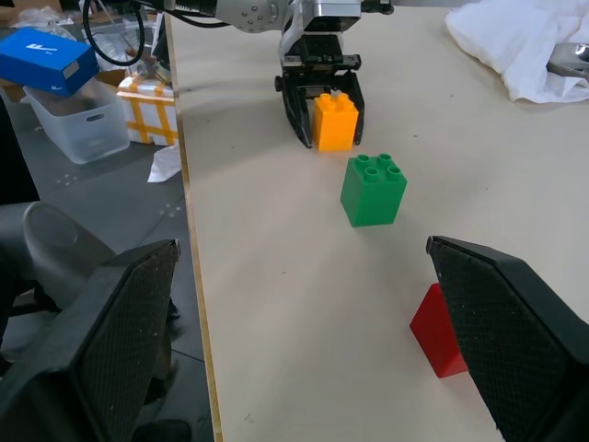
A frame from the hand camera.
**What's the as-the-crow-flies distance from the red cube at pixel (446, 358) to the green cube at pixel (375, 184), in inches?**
4.4 inches.

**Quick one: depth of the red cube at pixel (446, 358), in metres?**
0.172 metres.

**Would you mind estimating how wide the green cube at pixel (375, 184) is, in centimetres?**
4.5 centimetres.

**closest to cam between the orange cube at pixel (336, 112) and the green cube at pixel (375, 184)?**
The green cube.

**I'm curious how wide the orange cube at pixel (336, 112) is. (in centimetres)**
3.8 centimetres.

